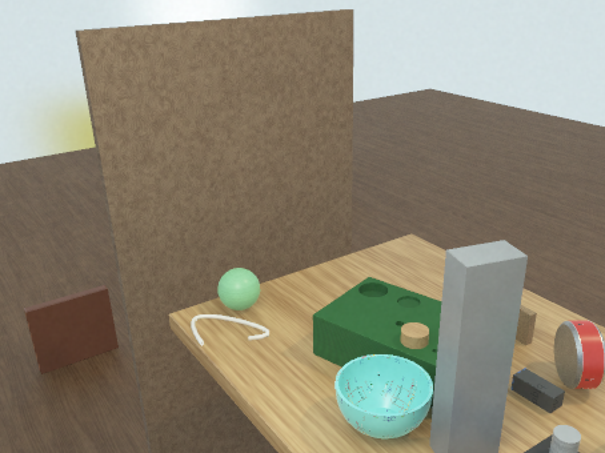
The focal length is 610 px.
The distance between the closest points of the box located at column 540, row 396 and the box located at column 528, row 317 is 86 mm.
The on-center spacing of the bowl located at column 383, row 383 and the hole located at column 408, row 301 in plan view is 179 mm.
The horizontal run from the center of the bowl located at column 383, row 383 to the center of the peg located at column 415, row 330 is 89 mm.
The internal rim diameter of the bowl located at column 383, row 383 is 104 mm.
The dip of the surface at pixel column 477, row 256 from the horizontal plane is 1°.
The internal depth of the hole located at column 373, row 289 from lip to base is 14 mm.
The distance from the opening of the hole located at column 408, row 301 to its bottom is 4 mm.
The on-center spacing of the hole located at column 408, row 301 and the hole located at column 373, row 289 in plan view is 58 mm.
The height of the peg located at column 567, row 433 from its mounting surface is 34 mm.
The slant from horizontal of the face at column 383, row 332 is 0°.
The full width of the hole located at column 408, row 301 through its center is 32 mm.
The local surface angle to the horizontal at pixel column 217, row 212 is 90°.
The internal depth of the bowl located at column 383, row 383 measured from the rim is 56 mm.
